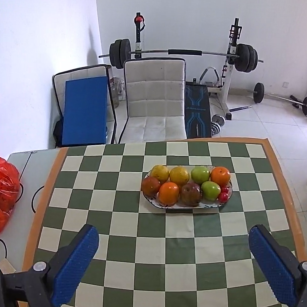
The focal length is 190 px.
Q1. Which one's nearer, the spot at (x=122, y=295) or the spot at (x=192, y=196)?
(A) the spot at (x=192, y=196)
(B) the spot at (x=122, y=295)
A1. (B)

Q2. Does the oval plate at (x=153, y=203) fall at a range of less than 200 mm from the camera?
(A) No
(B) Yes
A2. (A)

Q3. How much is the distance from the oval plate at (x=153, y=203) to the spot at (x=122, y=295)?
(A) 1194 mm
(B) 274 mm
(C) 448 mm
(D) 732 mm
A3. (B)

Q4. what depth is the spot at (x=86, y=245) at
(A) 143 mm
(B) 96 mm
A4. (B)

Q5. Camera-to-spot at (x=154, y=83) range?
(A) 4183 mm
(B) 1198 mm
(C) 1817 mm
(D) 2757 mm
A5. (B)

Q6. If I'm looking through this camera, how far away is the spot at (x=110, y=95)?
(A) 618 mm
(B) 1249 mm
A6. (B)

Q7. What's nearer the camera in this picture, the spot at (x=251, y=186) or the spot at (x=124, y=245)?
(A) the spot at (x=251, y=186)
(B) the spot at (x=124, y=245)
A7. (B)

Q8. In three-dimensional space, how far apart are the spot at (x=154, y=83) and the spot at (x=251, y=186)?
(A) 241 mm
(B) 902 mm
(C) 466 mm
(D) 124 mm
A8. (B)

